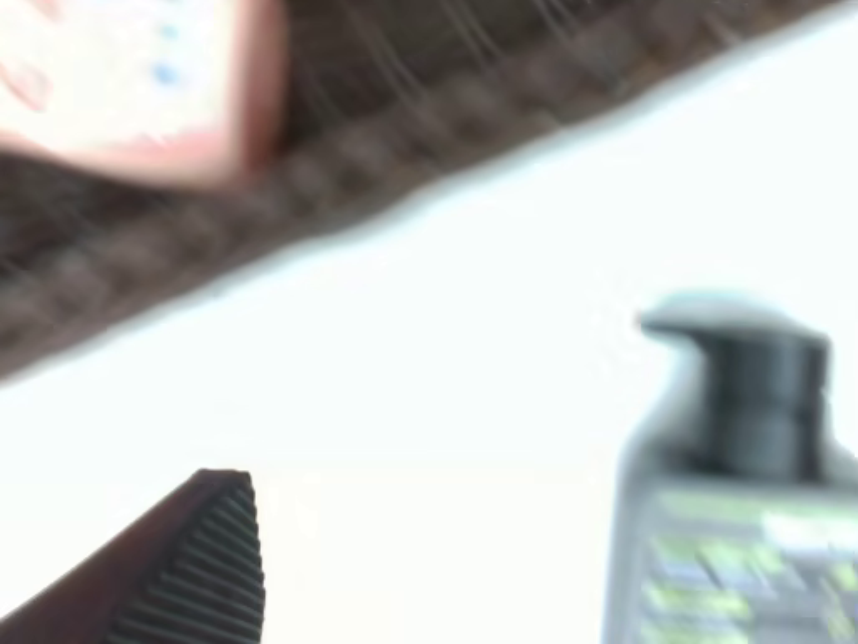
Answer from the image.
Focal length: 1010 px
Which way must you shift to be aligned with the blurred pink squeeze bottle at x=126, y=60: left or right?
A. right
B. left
B.
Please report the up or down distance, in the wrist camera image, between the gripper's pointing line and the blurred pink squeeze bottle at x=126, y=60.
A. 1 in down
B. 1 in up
B.
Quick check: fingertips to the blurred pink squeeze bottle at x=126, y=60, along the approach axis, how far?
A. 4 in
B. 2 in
A.
